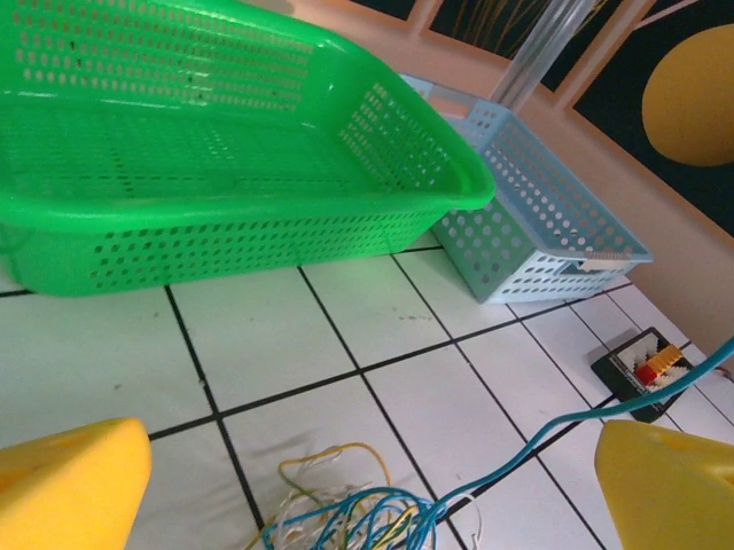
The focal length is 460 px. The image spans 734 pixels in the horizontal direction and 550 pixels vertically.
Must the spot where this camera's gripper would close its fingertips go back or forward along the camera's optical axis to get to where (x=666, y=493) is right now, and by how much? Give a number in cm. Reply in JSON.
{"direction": "back", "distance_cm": 2.0}

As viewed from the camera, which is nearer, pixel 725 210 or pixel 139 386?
pixel 139 386

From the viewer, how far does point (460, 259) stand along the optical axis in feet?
1.44

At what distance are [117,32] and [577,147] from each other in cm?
65.8

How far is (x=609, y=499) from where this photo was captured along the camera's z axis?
0.297 ft

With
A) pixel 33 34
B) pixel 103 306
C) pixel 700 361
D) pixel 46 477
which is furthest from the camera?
pixel 700 361

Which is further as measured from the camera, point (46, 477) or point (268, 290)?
point (268, 290)

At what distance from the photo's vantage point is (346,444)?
10.39 inches

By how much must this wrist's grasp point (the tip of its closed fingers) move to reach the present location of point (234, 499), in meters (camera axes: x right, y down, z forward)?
(-0.064, 0.073, 0.124)

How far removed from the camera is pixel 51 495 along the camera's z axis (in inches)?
2.62

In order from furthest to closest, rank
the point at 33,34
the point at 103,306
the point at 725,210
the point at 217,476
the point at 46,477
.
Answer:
the point at 725,210, the point at 33,34, the point at 103,306, the point at 217,476, the point at 46,477

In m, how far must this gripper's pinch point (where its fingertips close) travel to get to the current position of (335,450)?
0.18

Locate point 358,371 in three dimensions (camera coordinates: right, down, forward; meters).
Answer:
(-0.004, 0.063, 0.305)

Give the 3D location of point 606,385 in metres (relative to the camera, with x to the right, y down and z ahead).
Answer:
(0.227, 0.102, 0.423)

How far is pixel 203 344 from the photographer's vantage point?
0.27 m

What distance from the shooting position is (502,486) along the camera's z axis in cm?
29.3

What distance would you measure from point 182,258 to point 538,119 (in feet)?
2.31

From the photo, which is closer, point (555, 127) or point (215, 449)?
point (215, 449)

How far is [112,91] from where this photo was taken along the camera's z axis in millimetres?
368

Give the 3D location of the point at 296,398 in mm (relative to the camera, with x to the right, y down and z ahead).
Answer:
(-41, 72, 271)

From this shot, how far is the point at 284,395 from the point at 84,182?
0.20 m

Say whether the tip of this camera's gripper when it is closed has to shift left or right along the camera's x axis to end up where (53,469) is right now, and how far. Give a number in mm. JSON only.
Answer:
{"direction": "left", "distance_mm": 50}

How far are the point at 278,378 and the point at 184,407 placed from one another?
57mm

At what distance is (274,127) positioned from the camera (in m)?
0.46

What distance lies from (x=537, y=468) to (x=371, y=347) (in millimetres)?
144

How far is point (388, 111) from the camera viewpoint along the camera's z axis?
1.477 feet

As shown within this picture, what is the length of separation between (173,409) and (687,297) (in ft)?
2.24
